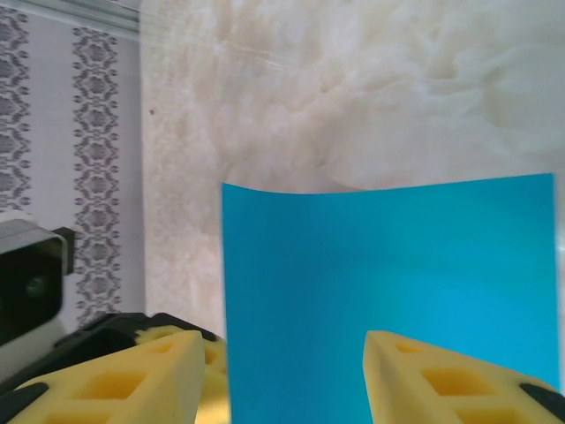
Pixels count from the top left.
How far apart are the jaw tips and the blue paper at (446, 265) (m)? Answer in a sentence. Distance from the claw tips to the blue paper is estimated at 0.090 meters.
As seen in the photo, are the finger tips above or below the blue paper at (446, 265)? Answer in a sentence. In the photo, the finger tips are below the blue paper at (446, 265).
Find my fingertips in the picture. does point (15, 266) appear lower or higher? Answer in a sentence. In the picture, point (15, 266) appears higher than the fingertips.
